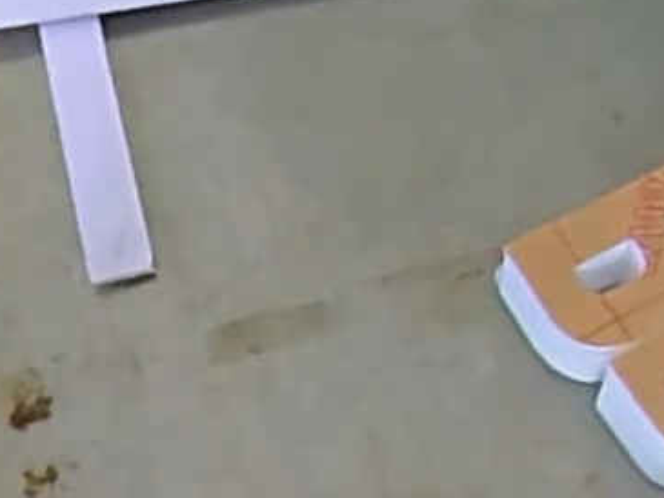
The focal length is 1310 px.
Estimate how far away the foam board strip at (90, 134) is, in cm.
59.8
